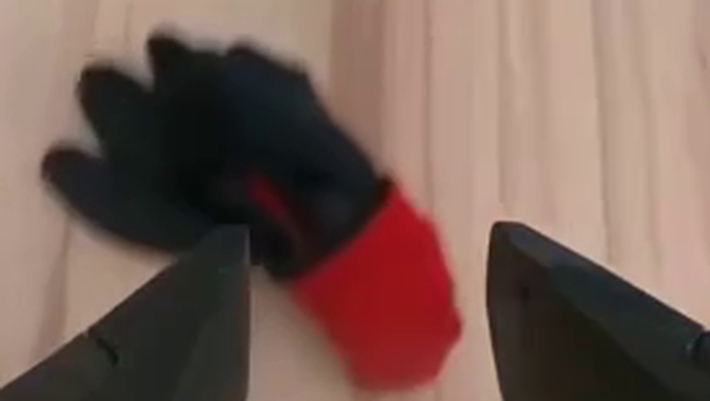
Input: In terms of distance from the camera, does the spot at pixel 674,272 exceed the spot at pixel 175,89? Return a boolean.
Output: True
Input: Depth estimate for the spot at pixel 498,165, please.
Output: 41.8 centimeters
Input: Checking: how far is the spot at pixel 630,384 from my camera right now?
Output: 7.4 centimeters
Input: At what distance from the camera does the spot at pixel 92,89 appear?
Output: 35.7 centimeters
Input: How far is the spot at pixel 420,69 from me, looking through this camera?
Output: 41.6 centimeters
